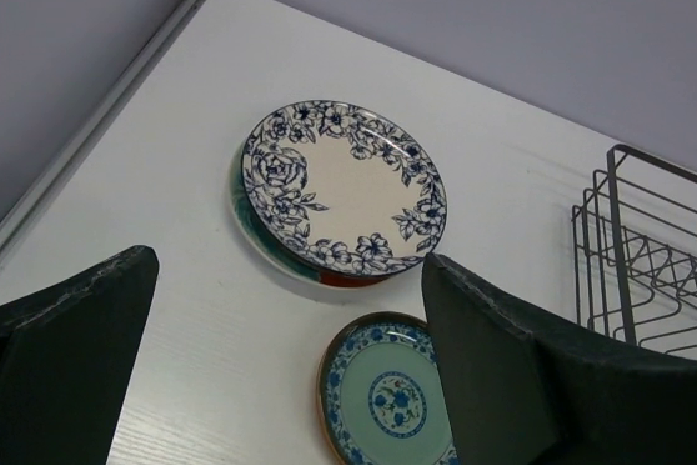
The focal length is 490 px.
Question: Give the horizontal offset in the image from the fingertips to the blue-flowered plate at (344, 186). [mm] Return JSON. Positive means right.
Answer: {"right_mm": 43}

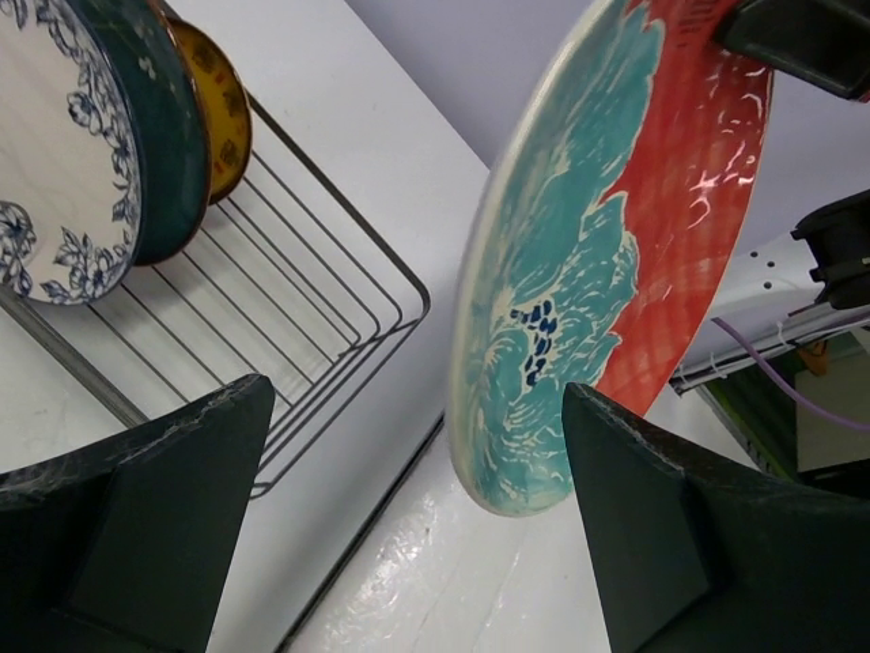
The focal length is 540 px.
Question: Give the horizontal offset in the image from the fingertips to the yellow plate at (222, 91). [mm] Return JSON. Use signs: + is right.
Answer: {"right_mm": -169}

